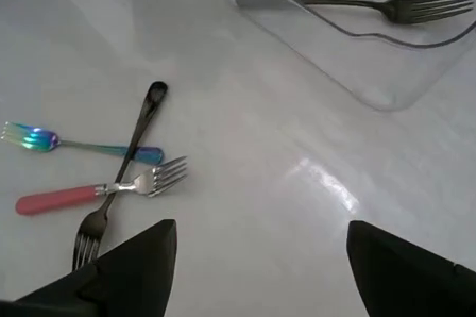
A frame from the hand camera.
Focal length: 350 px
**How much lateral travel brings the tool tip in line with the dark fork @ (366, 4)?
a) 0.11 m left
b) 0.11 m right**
b

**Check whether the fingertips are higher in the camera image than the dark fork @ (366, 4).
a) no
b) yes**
a

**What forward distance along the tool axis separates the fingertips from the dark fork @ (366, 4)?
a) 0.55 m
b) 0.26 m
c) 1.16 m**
b

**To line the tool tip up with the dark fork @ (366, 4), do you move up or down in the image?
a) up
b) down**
a

